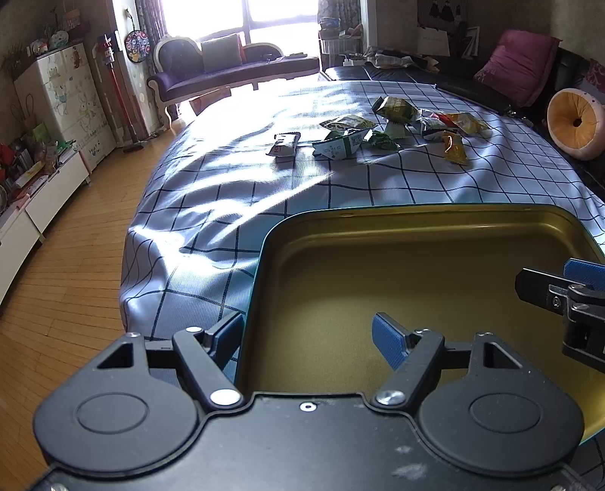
Q: So how far away from us is the small white packet at <283, 145> in this picture? No need to be exact. Write numbers in words.
A: Thirty-three centimetres
Q: What's the z-distance of the checked cloth at <212, 212> from the camera? No need to be exact. Write numbers in words.
A: Twenty-eight centimetres
Q: Checking: how far is the spot at <351, 67> from my camera right now? No need to be exact. Write numbers in words.
A: One hundred eighty-two centimetres
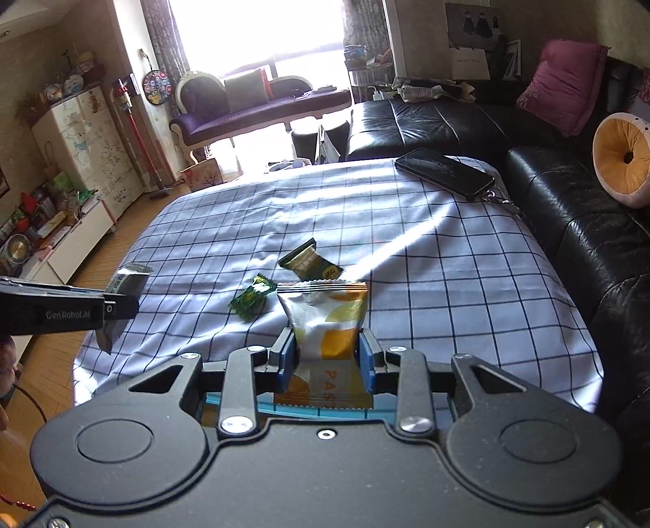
Q: So how far away from us is the packet at <310, 262> in this picture? No need to be exact. Write numbers in words.
A: Thirty-four centimetres
Q: What's the z-distance of the black phone at <445, 172> from the camera? No need to be exact. Write numbers in words.
A: Forty-four centimetres
Q: Checking: how far is the black leather sofa at <568, 194> from my camera right now? No need to be exact. Write numbers in words.
A: Seventy-three centimetres
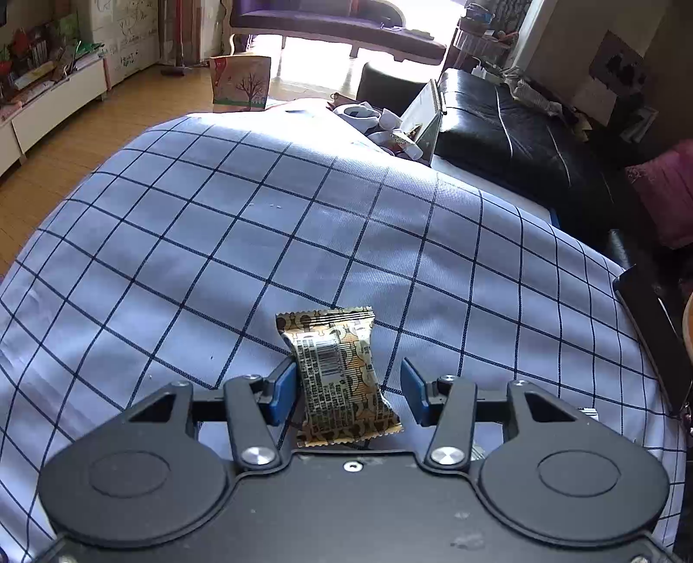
Q: So how far away from us is the gold-and-brown snack packet at <339, 373> in this picture? No need to be exact. Write numbers in words.
A: Thirteen centimetres
Q: What's the z-distance of the spot at <294, 65> from the camera? No need to be exact. Write numbers in words.
A: Two hundred six centimetres
Q: Checking: how far is the spot at <600, 175> from my camera right now? No need to be exact. Write numbers in words.
A: One hundred two centimetres
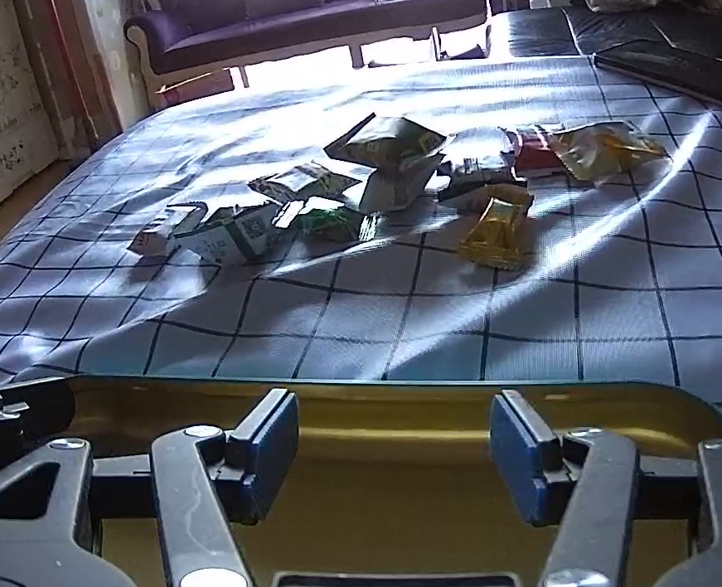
Q: So how far away from us is the gold tin at <393, 408> in this picture? No need to be exact. Write numbers in words.
A: Twenty-four centimetres
Q: What's the z-distance of the spot at <128, 321> from the camera? No need to be exact. Write numbers in words.
A: Thirty-four centimetres
Q: Checking: how far is the spot at <587, 560> from my camera right now? No need to be exact. Write numbers in words.
A: Six centimetres
